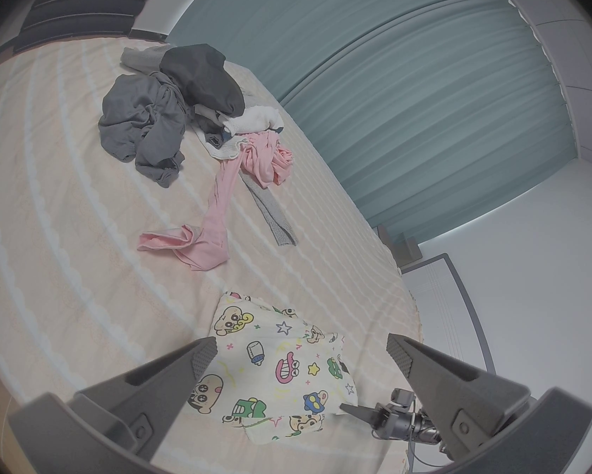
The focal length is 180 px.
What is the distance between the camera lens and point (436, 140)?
106.4cm

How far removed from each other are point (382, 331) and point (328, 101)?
1501 millimetres

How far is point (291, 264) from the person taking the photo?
0.435 metres

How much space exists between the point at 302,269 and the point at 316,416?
319mm

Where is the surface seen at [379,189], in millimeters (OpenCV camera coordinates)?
(684, -405, 1410)

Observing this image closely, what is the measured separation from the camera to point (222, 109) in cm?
34.4

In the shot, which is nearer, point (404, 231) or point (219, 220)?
point (219, 220)

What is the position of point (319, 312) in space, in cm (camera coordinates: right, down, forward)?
(5.7, 18.7, 42.7)

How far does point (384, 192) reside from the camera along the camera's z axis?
1406 millimetres

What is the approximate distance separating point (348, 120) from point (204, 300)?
4.806ft

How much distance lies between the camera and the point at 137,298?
0.176 metres

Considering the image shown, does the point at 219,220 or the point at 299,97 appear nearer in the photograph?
the point at 219,220

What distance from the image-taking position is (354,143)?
1290mm

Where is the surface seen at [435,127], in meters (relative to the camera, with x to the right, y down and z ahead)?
(1.014, -0.825, 1.022)

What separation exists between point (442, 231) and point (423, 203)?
35.2cm

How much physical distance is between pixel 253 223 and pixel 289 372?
0.301 meters

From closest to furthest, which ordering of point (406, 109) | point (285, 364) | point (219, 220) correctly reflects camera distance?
point (285, 364) < point (219, 220) < point (406, 109)

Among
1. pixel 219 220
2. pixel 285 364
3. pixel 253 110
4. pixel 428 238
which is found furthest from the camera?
pixel 428 238

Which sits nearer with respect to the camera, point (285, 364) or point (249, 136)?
point (285, 364)

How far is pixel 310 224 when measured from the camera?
0.600 m

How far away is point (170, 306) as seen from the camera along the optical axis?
0.669 ft

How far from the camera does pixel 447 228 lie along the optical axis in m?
1.392

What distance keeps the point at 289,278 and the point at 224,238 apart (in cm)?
17.6
